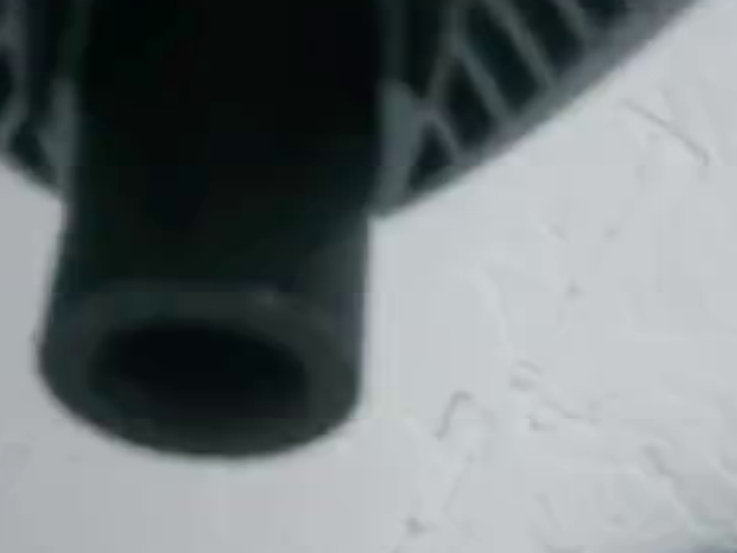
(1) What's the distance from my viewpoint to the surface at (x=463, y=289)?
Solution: 8.9 in.
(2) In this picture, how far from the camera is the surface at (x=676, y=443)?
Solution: 8.2 in.
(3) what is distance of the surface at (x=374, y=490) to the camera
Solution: 8.7 in.
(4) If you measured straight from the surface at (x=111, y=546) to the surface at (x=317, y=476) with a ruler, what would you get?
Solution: 2.2 in.
